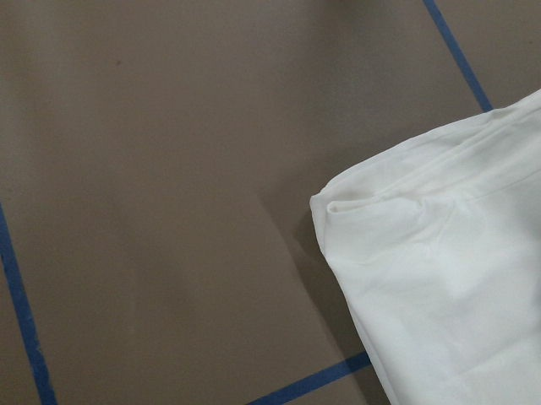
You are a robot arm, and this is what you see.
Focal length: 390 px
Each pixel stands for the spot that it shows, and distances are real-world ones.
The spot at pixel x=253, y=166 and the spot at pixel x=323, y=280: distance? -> 10.3 centimetres
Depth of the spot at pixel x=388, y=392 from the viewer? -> 27.9 centimetres
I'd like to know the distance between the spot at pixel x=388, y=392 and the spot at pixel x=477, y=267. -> 11.7 centimetres
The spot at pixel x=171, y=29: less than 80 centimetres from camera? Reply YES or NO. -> YES
